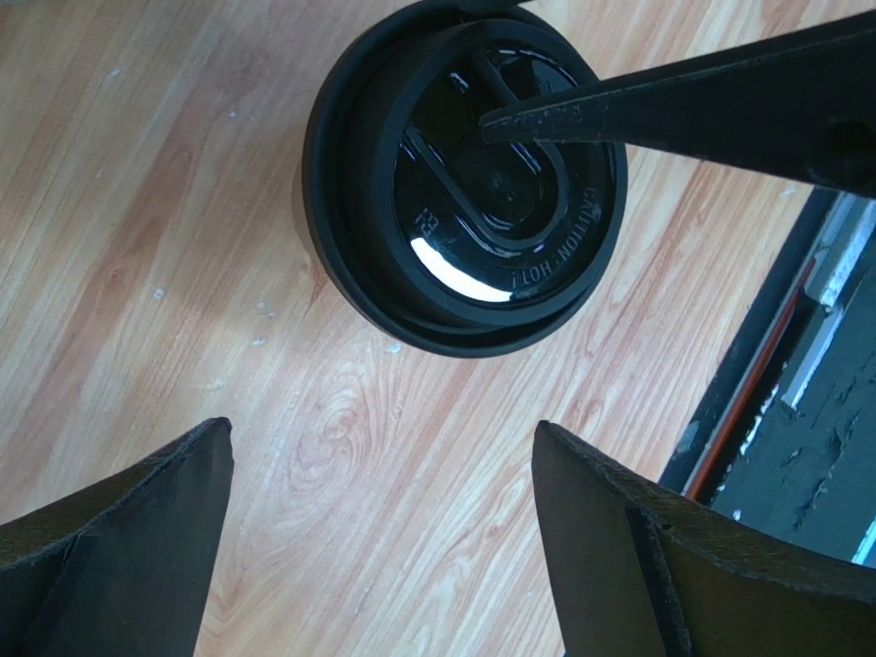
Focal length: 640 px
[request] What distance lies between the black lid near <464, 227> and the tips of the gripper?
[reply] roughly 5.4 cm
